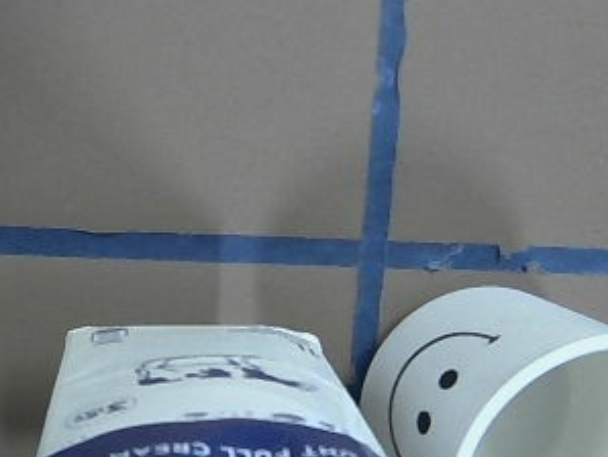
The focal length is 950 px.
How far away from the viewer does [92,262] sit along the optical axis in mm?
314

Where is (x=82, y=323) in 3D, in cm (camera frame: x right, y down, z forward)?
(-7.5, 3.2, 31.6)

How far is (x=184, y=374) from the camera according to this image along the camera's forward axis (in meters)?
0.222

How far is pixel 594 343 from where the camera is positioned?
0.275 metres

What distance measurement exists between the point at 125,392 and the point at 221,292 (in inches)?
4.55

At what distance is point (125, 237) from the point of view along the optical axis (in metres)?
0.316

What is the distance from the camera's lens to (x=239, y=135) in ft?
1.059

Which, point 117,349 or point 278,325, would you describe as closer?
point 117,349

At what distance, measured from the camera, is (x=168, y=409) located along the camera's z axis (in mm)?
204

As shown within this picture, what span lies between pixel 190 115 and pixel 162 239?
0.141 feet

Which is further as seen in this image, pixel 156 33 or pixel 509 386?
pixel 156 33

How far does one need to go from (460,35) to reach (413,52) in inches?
0.70

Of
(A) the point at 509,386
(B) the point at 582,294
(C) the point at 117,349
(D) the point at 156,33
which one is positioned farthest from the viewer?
(B) the point at 582,294

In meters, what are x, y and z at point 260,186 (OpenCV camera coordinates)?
(-0.015, -0.014, 0.327)

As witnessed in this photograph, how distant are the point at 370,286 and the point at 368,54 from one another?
81 millimetres

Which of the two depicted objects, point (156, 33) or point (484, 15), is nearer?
point (156, 33)

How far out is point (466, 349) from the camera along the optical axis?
11.83 inches

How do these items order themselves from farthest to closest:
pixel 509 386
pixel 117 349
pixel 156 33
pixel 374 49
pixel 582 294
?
pixel 582 294 > pixel 374 49 > pixel 156 33 > pixel 509 386 > pixel 117 349

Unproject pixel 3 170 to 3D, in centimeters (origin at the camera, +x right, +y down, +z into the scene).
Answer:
(-9.8, -1.9, 30.2)

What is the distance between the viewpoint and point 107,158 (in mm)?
311

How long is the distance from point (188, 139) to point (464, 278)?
4.45 inches

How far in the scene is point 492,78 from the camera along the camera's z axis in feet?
1.135

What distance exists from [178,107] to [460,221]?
0.360ft
